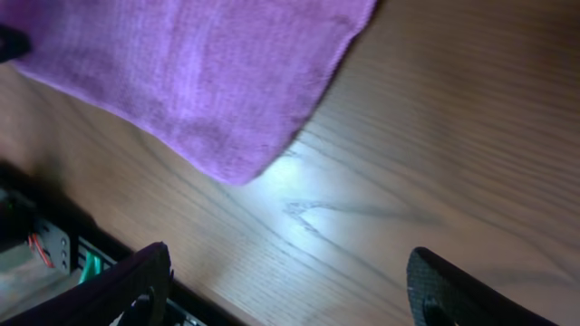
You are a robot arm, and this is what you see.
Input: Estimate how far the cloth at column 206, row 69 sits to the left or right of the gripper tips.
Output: Probably 6.8 cm left.
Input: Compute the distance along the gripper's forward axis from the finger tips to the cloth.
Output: Something like 18.1 cm.
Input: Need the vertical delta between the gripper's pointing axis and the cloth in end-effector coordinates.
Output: Target offset 4.0 cm up.
